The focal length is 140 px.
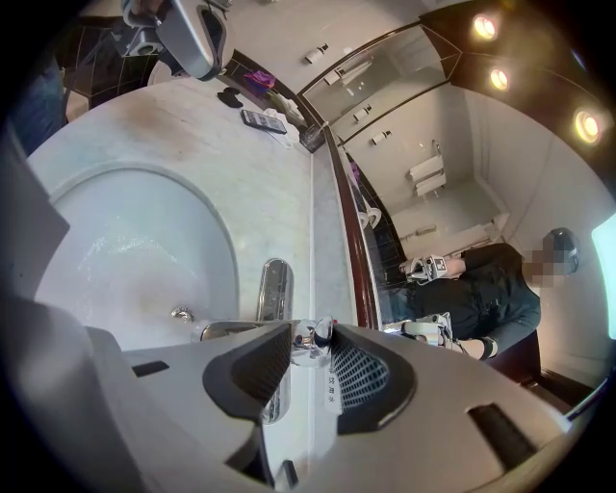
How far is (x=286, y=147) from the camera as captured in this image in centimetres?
48.2

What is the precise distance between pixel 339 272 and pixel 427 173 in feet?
5.047

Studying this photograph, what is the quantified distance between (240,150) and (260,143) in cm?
10.4

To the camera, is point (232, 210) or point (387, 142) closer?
point (232, 210)

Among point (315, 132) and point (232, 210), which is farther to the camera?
point (315, 132)

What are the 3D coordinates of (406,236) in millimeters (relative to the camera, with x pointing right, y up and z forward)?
(1110, 137, 1478)

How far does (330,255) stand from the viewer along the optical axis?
0.311 meters

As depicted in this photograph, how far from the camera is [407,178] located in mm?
1200

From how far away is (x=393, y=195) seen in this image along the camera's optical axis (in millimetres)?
1426

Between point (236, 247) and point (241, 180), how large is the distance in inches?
6.06

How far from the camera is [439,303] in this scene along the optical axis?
534mm

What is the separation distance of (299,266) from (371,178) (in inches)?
54.28

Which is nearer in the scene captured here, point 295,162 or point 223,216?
point 223,216

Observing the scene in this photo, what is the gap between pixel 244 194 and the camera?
0.271 metres

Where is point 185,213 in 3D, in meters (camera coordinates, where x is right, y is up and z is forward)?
(-0.198, 0.056, 0.186)

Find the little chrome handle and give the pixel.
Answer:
[310,338]

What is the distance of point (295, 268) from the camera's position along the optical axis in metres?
0.300

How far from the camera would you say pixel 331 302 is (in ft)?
0.854
